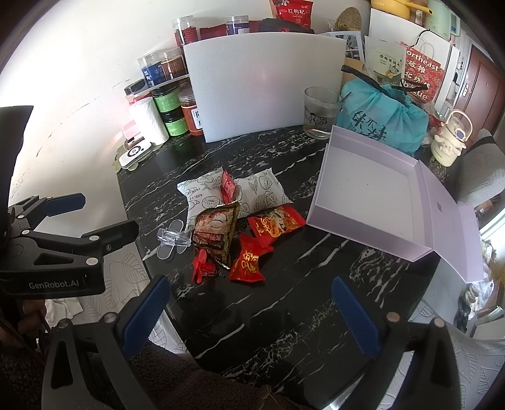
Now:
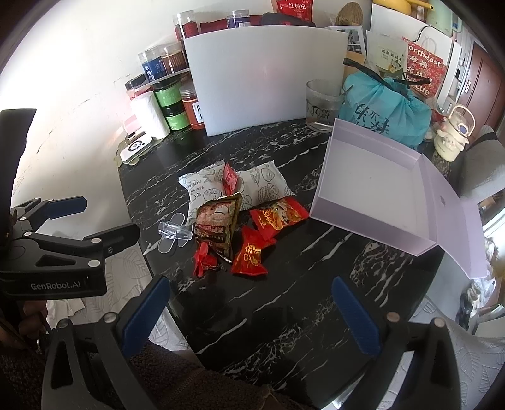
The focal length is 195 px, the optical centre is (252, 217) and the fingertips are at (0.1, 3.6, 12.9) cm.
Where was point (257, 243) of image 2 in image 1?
[255, 250]
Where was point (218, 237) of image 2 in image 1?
[217, 244]
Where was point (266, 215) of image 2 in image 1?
[264, 223]
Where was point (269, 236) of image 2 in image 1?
[267, 244]
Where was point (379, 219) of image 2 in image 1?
[375, 227]
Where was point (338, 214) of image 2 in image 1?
[334, 222]
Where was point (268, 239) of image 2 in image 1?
[265, 246]
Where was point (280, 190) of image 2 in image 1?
[277, 197]
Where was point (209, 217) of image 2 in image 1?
[207, 224]
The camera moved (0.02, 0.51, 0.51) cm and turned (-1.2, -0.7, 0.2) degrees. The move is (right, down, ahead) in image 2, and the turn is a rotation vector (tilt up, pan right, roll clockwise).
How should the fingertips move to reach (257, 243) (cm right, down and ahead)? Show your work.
In image 1: (255, 250)
Lens distortion: small
With the camera's turn undone = (255, 250) rotated by (1.2, 0.7, -0.2) degrees = (257, 246)
Disparity in y = 246 - 243 = 3 px, too small to triangulate
Estimated depth ~ 25.9 cm
Right of the camera = (x - centre x) * depth / focal length = (257 - 252) * 25.9 / 195 = 0.7 cm
Down from the camera = (y - centre y) * depth / focal length = (243 - 217) * 25.9 / 195 = 3.5 cm
From the fingertips = (right, down, depth) - fingertips = (0.7, 3.5, 25.9) - (0.1, 3.6, 12.9) = (0.6, -0.1, 13.0) cm
Between the fingers? no
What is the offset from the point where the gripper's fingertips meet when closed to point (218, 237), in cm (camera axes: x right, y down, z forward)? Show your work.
In image 1: (217, 244)
Lens distortion: small
With the camera's turn undone = (217, 244) rotated by (1.2, 0.7, -0.2) degrees = (220, 240)
Disparity in y = 240 - 237 = 3 px, too small to triangulate
Estimated depth ~ 25.2 cm
Right of the camera = (x - centre x) * depth / focal length = (218 - 252) * 25.2 / 195 = -4.4 cm
Down from the camera = (y - centre y) * depth / focal length = (237 - 217) * 25.2 / 195 = 2.6 cm
From the fingertips = (right, down, depth) - fingertips = (-4.4, 2.6, 25.2) - (0.1, 3.6, 12.9) = (-4.5, -1.0, 12.3) cm
Between the fingers? no
